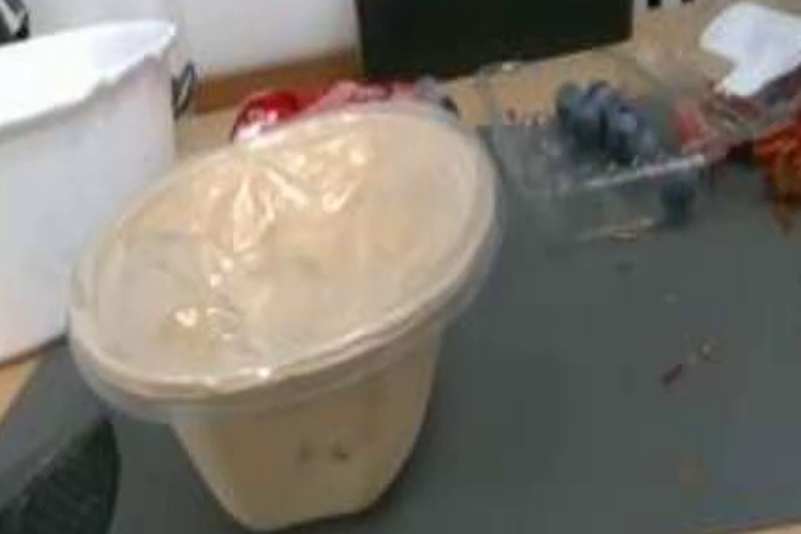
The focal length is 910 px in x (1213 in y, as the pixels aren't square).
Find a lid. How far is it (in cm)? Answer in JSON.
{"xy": [322, 238], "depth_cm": 38.3}
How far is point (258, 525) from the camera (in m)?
0.289
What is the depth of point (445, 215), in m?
0.328
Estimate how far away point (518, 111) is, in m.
0.646
